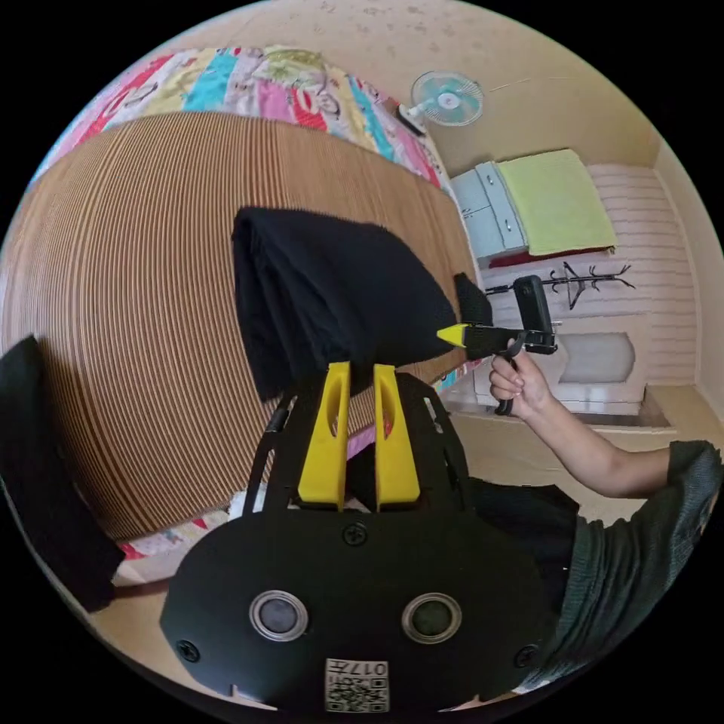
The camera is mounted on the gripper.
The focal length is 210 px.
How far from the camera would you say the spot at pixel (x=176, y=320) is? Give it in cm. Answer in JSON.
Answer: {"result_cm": 24.8}
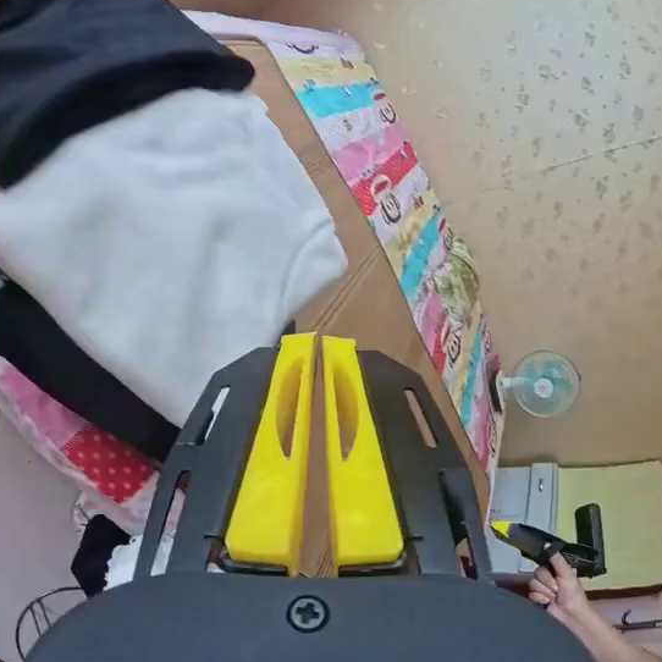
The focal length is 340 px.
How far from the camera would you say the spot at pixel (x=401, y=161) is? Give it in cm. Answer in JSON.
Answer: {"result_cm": 142.6}
